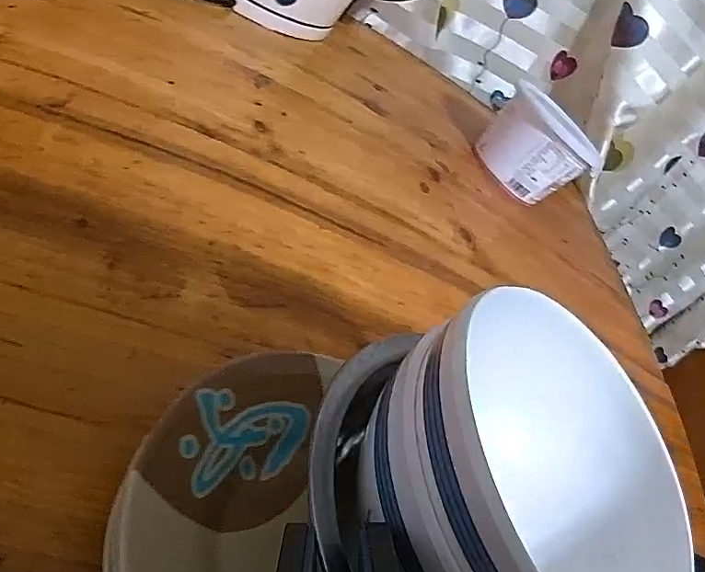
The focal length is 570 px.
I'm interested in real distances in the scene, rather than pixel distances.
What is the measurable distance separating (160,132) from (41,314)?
5.37 inches

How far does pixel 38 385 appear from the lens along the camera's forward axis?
16.7 centimetres

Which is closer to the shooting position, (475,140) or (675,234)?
(475,140)

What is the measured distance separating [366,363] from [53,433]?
0.10 m

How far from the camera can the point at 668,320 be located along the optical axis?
1069 mm

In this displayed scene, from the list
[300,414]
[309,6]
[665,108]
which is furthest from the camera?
[665,108]

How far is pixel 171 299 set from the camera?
223 mm

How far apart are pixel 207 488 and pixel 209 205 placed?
0.16 m

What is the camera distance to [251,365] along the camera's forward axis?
0.588 feet

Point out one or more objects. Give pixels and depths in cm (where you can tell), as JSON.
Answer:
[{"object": "shallow metal dish", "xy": [329, 424]}, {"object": "white yogurt tub", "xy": [533, 147], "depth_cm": 51.1}]

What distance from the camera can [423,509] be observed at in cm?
10.9

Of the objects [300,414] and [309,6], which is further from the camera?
[309,6]

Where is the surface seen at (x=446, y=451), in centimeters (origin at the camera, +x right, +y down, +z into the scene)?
(1.9, 3.3, 11.0)

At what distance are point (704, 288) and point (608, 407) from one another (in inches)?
41.03

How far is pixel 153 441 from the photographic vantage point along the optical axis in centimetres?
14.3

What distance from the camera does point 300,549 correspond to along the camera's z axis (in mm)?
101

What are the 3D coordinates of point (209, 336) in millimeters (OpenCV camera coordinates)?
(-58, 19, 224)

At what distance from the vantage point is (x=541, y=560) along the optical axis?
0.10 meters
